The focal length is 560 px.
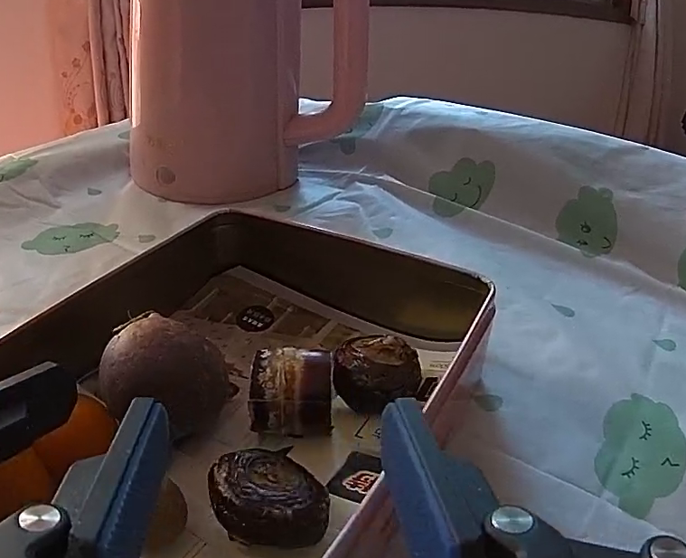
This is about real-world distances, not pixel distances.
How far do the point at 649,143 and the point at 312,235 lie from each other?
7.437 ft

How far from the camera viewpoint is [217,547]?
0.17m

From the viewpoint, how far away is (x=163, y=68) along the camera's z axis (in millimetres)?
367

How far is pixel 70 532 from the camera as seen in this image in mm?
70

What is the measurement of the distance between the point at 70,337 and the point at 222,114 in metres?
0.22

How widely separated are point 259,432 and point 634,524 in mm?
151

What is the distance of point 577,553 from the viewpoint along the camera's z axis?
73 millimetres

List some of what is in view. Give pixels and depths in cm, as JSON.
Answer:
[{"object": "pink metal tin", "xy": [455, 369], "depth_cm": 18.8}, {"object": "cloud-print tablecloth", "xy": [626, 333], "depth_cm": 27.9}]

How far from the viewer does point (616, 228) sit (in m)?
0.35

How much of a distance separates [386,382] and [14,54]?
99.5cm

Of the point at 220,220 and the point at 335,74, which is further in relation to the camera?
the point at 335,74

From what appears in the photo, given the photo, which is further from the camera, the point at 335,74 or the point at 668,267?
the point at 335,74

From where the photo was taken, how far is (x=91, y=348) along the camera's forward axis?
0.23 meters

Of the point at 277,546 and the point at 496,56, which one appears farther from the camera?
the point at 496,56

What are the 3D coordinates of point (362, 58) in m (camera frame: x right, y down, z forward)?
(0.017, -0.157, 0.376)

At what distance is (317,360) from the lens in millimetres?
205

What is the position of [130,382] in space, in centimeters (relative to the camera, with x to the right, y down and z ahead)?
(-7.3, 3.6, 18.1)

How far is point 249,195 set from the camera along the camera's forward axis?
0.42 metres
